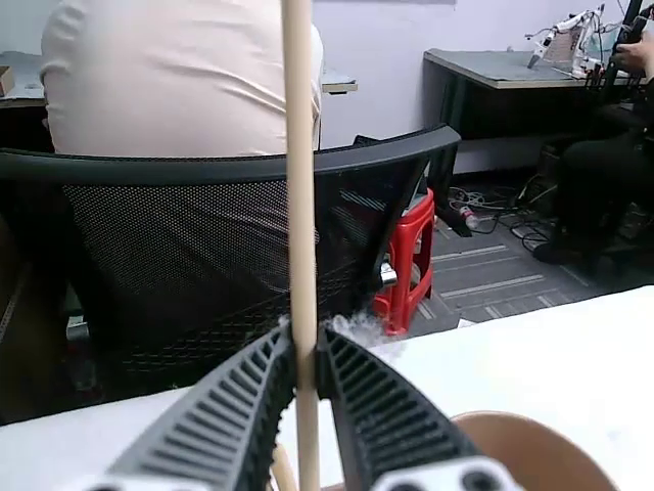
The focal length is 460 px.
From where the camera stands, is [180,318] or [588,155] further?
[588,155]

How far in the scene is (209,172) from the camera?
47.1cm

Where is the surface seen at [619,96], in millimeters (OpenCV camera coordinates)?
(1022, -481, 1566)

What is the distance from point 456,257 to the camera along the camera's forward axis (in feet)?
5.269

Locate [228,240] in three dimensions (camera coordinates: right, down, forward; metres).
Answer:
(-0.102, 0.001, 0.542)

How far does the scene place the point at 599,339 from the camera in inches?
19.38

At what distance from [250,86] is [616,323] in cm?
49.8

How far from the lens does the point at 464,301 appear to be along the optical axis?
56.09 inches

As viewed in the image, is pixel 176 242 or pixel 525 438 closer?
pixel 525 438

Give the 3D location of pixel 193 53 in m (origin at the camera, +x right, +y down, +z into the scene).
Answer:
(-0.142, -0.215, 0.540)

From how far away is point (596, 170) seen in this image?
4.702ft

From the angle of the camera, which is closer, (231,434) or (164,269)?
(231,434)

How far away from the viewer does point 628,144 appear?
137.0 cm

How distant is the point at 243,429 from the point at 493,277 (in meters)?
1.560

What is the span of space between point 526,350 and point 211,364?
0.413 metres

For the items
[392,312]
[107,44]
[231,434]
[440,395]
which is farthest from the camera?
[392,312]

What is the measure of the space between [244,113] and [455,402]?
1.309 ft

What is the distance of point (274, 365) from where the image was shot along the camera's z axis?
10.6cm

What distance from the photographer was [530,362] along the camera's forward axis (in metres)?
0.461

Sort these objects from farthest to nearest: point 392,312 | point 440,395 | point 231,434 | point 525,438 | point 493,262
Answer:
1. point 493,262
2. point 392,312
3. point 440,395
4. point 525,438
5. point 231,434

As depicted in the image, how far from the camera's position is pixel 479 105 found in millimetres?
1784

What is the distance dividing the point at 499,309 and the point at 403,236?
44.9 centimetres

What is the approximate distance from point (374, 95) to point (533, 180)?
2.382ft
